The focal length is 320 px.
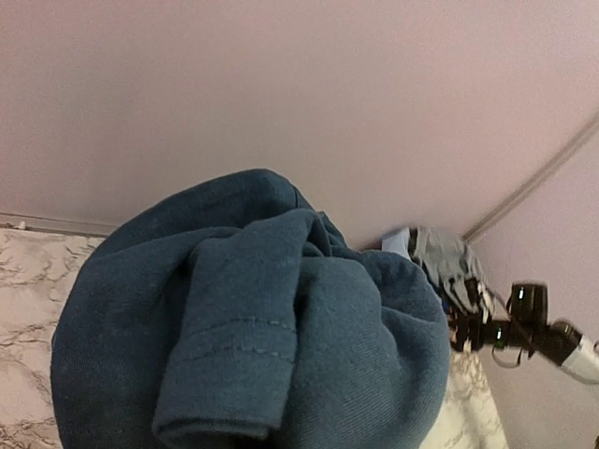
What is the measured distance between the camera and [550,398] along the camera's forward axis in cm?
57.0

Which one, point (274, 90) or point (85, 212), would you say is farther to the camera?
point (85, 212)

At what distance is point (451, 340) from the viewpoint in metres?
0.533

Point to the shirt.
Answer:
(253,346)

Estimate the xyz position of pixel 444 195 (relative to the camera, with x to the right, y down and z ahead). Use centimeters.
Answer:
(32.2, -8.1, 68.3)

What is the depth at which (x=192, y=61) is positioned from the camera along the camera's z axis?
0.319 metres

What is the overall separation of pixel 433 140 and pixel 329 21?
30.3 cm

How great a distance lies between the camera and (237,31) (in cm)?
30.3

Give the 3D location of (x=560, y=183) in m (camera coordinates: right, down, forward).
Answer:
(0.682, -0.126, 0.650)

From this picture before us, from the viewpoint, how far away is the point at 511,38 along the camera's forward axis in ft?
1.174

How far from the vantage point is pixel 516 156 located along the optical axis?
0.615 meters

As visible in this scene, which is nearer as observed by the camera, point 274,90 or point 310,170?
point 274,90

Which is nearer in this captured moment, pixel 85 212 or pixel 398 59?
pixel 398 59

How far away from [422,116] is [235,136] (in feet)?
0.980

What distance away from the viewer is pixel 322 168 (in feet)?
1.724

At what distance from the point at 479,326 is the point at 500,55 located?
1.566 feet

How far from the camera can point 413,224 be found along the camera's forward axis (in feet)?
2.490

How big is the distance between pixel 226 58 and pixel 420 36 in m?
0.254
